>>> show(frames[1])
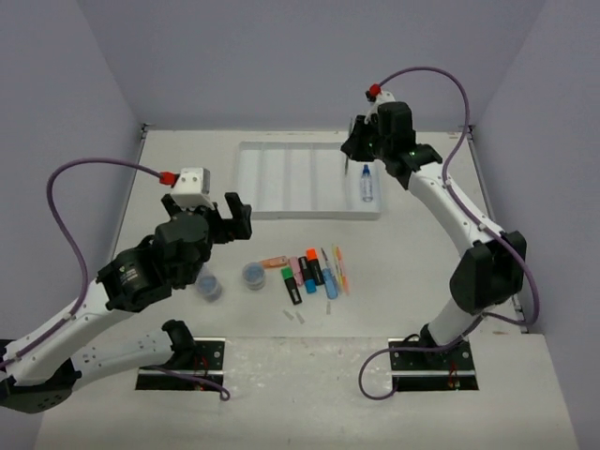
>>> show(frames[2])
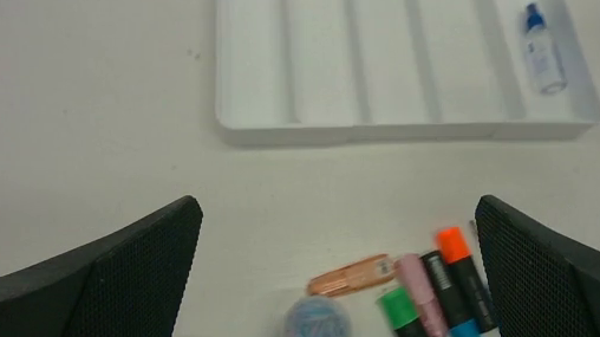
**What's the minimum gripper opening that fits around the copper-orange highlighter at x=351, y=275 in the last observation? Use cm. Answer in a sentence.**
My estimate is 2.6 cm.

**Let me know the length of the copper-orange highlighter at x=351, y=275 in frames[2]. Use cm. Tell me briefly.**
About 8.8 cm, I think.

